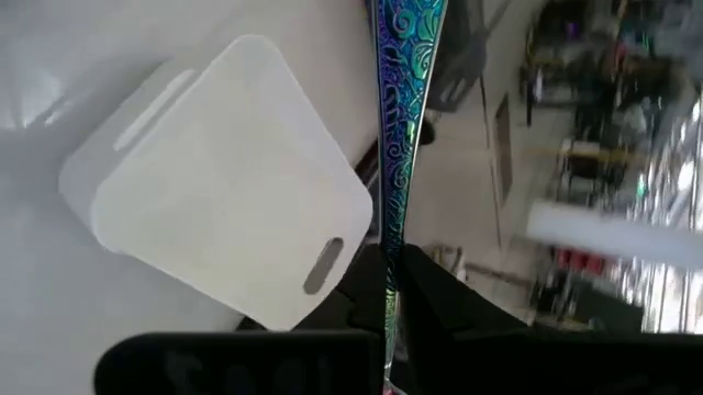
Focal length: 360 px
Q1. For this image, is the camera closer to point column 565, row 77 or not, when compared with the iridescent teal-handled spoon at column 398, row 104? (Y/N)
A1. N

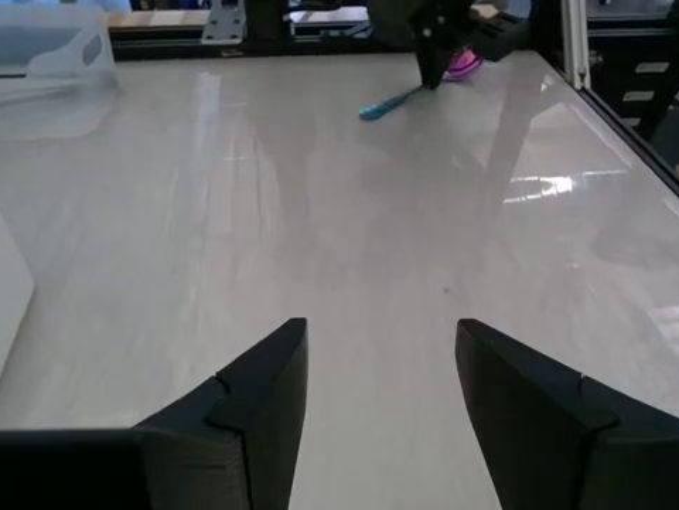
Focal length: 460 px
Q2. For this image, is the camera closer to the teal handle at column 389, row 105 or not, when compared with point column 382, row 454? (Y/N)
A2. N

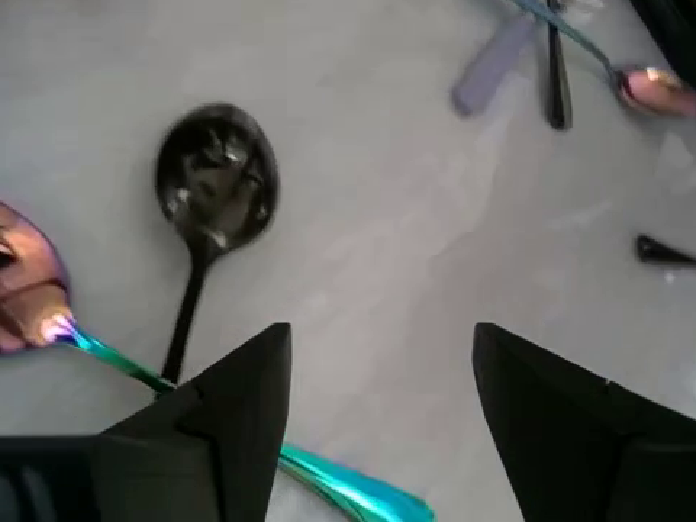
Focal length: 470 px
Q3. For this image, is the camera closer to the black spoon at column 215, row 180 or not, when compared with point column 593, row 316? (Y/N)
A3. Y

